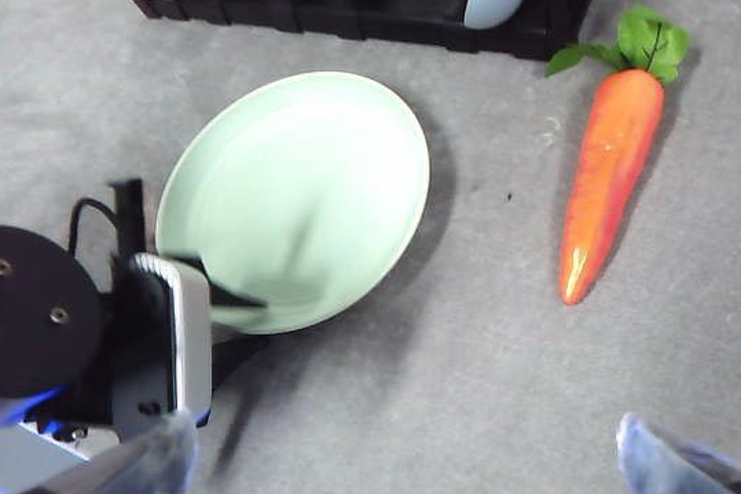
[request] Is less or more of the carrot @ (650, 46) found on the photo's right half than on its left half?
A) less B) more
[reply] B
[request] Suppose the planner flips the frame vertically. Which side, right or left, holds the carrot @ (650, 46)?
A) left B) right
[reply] B
